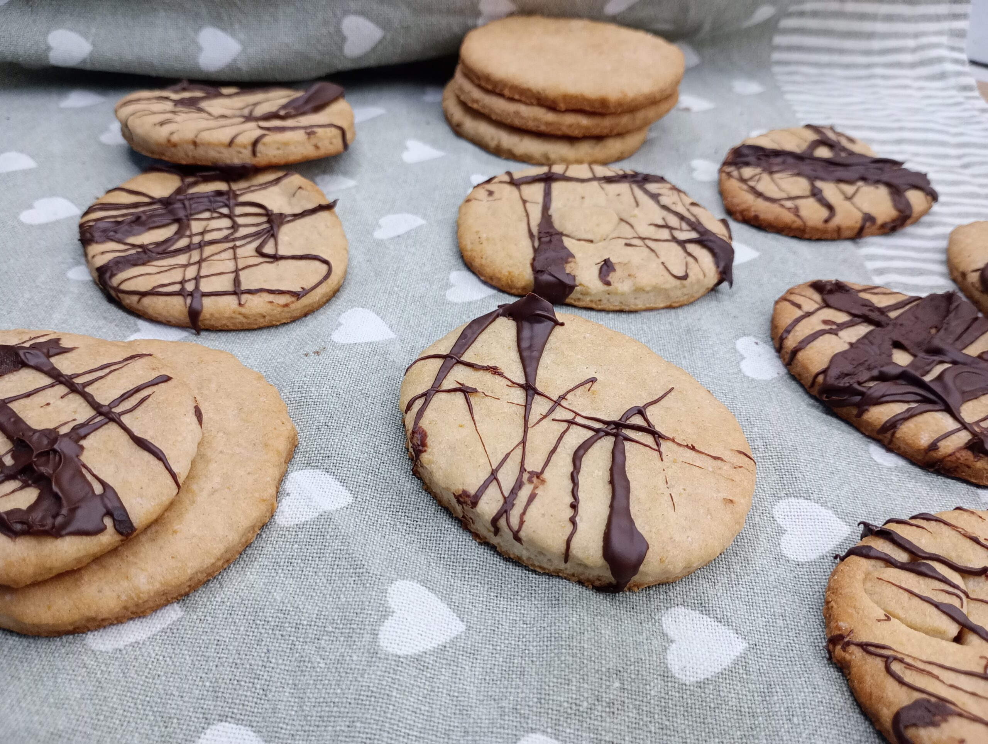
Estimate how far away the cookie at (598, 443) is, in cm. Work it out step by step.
Endpoints: (408, 367), (739, 532)
Physical span ≈ 7.7 cm
Span in pixels = √((739 − 408)² + (532 − 367)²) = 370 px
Focal length ≈ 800 px
Depth = focal length × physical span / span in pixels = 800 × 7.7 / 370 = 16.6 cm
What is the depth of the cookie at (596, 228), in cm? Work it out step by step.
Endpoints: (457, 237), (731, 237)
Physical span ≈ 7.8 cm
Span in pixels = 731 − 457 = 274 px
Depth = focal length × physical span / span in pixels = 800 × 7.8 / 274 = 22.8 cm
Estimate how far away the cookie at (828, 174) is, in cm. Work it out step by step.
Endpoints: (720, 192), (937, 193)
Physical span ≈ 7.0 cm
Span in pixels = √((937 − 720)² + (193 − 192)²) = 217 px
Depth = focal length × physical span / span in pixels = 800 × 7.0 / 217 = 25.8 cm
